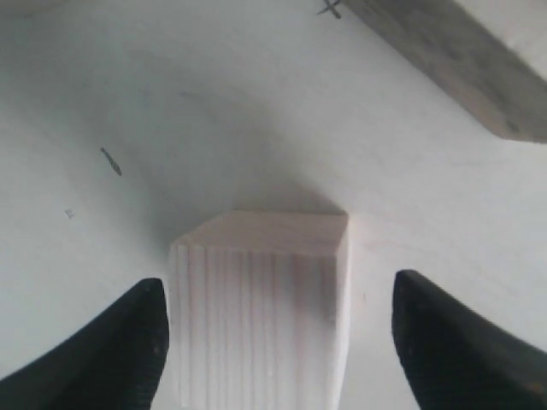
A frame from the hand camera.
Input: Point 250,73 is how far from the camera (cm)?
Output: Somewhere near 16.0cm.
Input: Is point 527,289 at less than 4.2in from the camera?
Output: No
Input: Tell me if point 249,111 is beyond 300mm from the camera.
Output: No
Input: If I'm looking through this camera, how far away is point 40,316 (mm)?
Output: Close to 200mm.
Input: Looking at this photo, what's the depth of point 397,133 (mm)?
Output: About 151mm.
